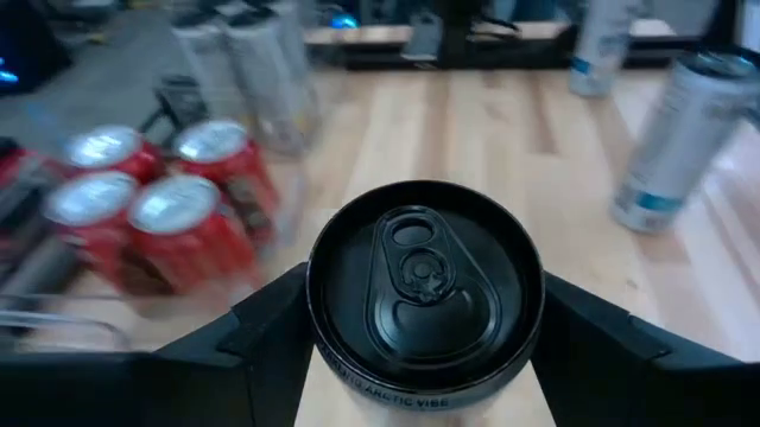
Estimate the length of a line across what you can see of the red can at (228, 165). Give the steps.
Real span ≈ 9.5 cm
Opposite edges: (191, 128), (274, 210)
Span in the image = √((274 − 191)² + (210 − 128)²) = 117 px
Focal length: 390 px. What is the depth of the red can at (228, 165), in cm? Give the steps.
Distance = focal length × real span ÷ span in the image = 390 × 9.5 ÷ 117 = 31.7 cm
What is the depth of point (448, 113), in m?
0.535
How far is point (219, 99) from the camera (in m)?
0.451
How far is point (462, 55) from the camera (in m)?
0.602
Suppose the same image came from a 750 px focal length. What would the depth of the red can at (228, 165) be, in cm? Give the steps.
Distance = focal length × real span ÷ span in the image = 750 × 9.5 ÷ 117 = 60.9 cm
